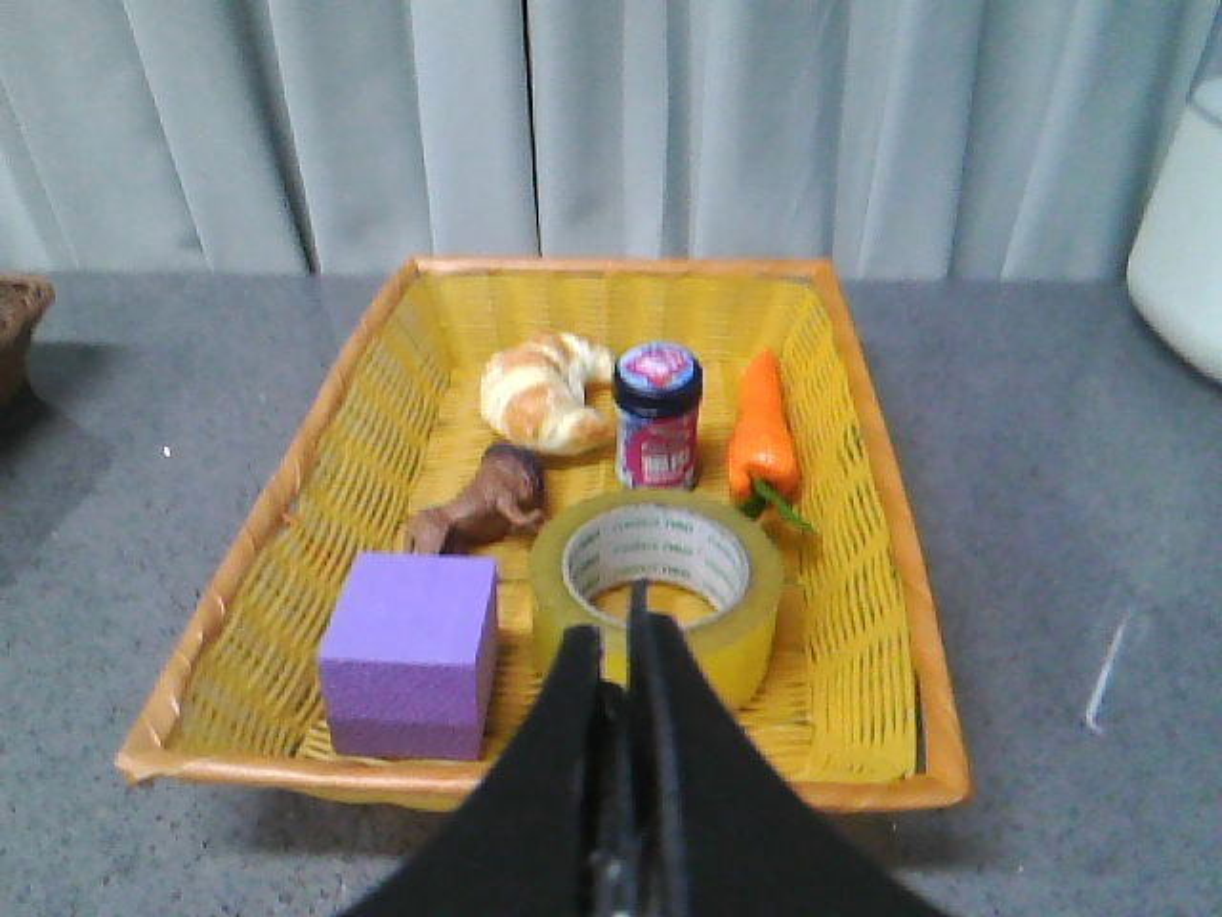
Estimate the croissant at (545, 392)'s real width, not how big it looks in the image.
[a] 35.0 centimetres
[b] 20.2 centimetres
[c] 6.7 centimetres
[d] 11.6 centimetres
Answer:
c
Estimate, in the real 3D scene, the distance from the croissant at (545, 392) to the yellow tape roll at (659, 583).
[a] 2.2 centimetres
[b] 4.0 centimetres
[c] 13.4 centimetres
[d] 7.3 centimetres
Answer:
c
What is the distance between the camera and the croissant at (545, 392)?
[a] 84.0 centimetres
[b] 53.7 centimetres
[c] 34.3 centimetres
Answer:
b
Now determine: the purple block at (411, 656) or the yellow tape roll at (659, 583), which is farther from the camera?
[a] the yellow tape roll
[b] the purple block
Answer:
a
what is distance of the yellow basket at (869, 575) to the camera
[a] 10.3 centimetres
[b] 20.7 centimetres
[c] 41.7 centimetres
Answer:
c
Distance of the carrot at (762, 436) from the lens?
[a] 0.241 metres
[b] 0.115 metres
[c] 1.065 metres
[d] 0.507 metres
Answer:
d
